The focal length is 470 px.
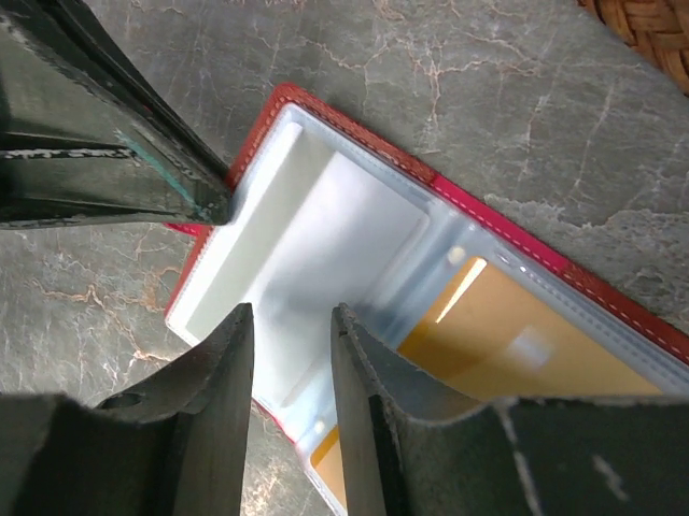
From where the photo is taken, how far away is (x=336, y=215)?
0.493ft

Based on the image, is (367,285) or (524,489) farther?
(367,285)

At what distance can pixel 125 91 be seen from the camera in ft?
0.43

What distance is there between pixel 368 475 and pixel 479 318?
0.07 meters

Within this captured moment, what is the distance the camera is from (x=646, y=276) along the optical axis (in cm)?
12.0

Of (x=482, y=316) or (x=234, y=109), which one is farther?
(x=234, y=109)

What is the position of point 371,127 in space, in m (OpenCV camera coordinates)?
(0.009, -0.043, 0.155)

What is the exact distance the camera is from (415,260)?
5.51 inches

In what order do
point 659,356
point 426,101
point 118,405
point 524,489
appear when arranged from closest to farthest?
point 524,489, point 118,405, point 659,356, point 426,101

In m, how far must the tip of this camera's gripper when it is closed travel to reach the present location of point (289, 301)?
0.009

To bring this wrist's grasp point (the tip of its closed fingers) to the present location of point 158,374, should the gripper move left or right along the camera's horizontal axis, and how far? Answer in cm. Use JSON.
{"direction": "left", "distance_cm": 1.9}

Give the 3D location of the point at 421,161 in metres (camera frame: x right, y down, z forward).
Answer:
(0.023, -0.030, 0.147)

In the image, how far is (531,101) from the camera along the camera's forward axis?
13.3cm

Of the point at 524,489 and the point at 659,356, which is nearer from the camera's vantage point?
the point at 524,489

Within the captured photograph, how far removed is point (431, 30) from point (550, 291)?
0.09m

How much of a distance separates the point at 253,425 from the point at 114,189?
0.328ft

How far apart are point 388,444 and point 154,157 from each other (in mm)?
113

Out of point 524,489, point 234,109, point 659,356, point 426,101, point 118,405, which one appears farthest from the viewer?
point 234,109

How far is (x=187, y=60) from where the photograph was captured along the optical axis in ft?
0.65

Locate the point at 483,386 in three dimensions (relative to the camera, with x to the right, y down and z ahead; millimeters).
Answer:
(37, 35, 131)

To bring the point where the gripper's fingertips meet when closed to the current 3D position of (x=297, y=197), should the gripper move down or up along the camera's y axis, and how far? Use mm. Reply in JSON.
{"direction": "up", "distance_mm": 37}

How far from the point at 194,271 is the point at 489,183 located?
0.342 ft

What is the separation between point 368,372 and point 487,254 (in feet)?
0.19

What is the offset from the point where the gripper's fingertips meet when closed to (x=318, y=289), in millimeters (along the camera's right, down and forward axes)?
(8, -7, 5)

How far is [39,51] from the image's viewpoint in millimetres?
113

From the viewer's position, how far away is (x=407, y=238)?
142 mm

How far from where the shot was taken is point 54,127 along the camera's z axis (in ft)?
0.43
